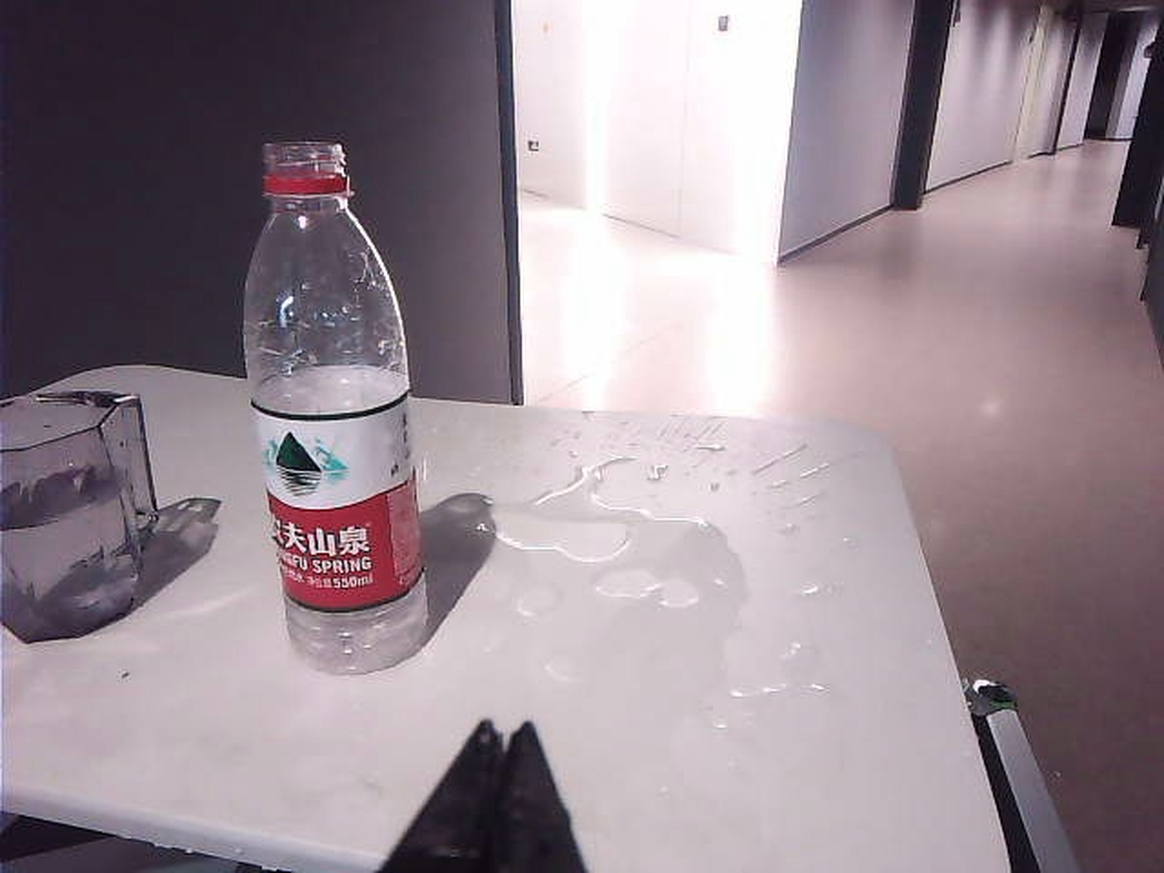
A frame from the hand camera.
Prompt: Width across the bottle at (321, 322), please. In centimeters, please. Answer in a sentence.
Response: For the bottle at (321, 322), the width is 5.9 cm.

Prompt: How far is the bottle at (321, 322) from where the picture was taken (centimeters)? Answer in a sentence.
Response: The distance between the lens and the bottle at (321, 322) is 31.9 cm.

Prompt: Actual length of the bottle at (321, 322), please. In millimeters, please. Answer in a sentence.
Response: The estimated length of the bottle at (321, 322) is 227 mm.

